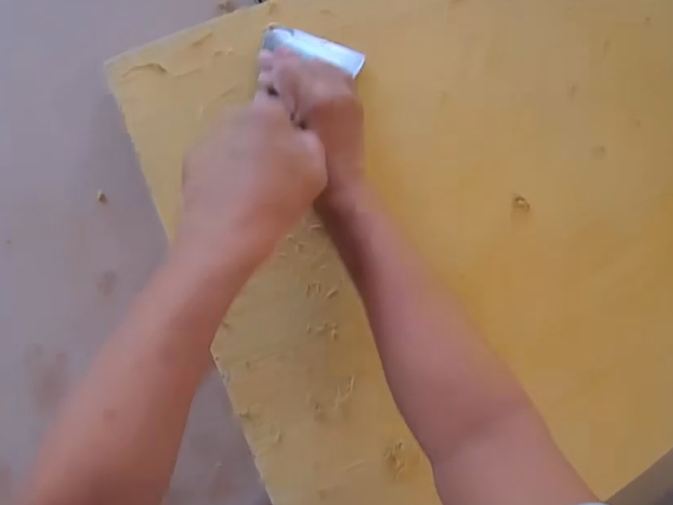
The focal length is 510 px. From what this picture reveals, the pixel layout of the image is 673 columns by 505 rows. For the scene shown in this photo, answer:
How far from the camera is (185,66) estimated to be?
441 millimetres

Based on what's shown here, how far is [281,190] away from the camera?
320mm

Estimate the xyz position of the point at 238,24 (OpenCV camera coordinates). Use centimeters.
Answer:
(-8.7, -22.7, 45.8)

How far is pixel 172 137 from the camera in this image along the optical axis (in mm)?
439

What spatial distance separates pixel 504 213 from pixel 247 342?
0.972 ft

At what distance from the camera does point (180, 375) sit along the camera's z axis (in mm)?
285

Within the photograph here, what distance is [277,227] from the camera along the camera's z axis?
1.043 ft

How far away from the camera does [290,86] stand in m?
0.393

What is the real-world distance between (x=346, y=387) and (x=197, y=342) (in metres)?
0.221

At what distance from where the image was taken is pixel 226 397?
45.0 centimetres

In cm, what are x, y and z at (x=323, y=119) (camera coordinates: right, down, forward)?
(-0.7, -10.5, 38.9)

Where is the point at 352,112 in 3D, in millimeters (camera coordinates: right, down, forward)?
(16, -115, 408)

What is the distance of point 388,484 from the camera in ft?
1.598

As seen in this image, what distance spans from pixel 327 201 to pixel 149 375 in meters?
0.199

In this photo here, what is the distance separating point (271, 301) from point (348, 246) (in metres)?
0.105

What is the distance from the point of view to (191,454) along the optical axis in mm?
455
